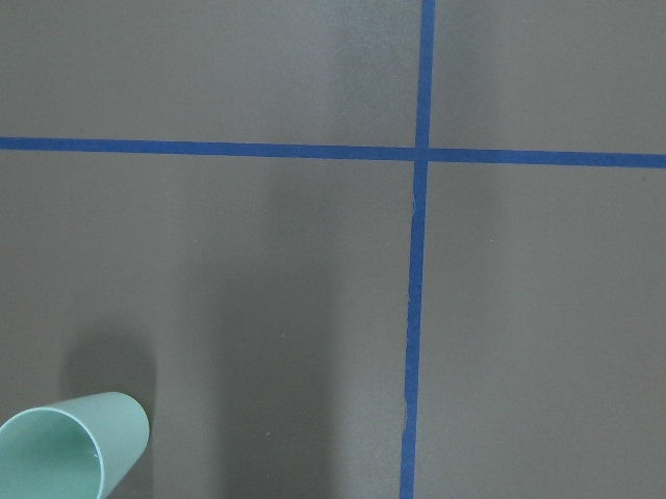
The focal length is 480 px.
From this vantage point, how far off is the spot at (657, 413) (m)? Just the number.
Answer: 0.346
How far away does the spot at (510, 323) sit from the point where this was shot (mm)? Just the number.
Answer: 355
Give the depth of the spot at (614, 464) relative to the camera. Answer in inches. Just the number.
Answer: 13.6
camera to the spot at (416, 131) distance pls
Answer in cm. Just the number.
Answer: 36.5
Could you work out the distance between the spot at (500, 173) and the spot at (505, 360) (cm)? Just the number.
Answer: 13.9
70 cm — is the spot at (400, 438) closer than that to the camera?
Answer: yes
